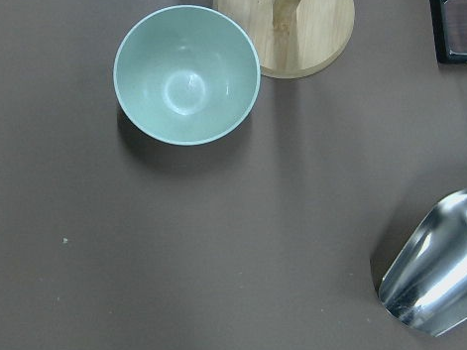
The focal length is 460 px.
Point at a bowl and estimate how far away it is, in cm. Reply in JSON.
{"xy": [185, 74], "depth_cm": 46.8}
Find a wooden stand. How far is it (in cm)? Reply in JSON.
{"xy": [313, 25], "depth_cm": 48.2}
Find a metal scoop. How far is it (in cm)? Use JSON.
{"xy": [452, 258], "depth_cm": 42.7}
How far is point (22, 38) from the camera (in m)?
0.486
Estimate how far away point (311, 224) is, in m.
0.448
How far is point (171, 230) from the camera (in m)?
0.445
